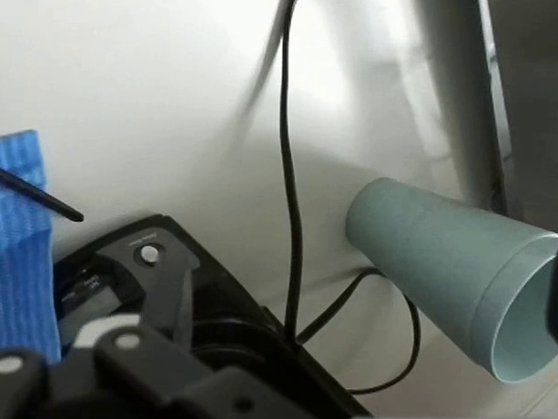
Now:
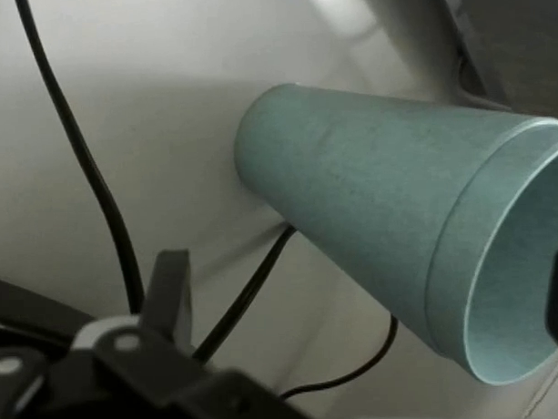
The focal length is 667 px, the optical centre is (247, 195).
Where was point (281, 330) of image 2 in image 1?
[336, 344]
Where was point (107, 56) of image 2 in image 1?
[305, 135]
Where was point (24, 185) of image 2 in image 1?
[238, 198]
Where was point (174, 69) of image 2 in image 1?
[334, 152]
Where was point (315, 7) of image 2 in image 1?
[419, 135]
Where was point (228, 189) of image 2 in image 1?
[337, 235]
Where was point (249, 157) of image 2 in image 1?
[361, 217]
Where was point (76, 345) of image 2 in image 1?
on the gripper
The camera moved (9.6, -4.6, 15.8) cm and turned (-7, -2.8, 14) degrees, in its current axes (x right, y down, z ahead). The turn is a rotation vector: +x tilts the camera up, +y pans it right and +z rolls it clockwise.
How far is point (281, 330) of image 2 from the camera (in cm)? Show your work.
Match in image 1: (336, 344)
Lens distortion: small
With the camera's turn undone = (336, 344) rotated by (7, 2.8, -14) degrees = (391, 233)
Parallax in x = 391 − 281 = 110 px
Pixels from centre = 391 − 247 = 144 px
Depth = (focal length × move right − pixels from centre × move ahead) ÷ parallax = (667 × 9.6 − 144 × 15.8) ÷ 110 = (6403.2 − 2275.2) ÷ 110 = 4128 ÷ 110 = 37.5 cm
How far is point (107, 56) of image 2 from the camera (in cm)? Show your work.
Match in image 1: (305, 135)
Lens distortion: small
With the camera's turn undone = (305, 135) rotated by (7, 2.8, -14) degrees = (312, 35)
Parallax in x = 312 − 107 = 205 px
Pixels from centre = 312 − 247 = 65 px
Depth = (focal length × move right − pixels from centre × move ahead) ÷ parallax = (667 × 9.6 − 65 × 15.8) ÷ 205 = (6403.2 − 1027) ÷ 205 = 5376.2 ÷ 205 = 26.2 cm
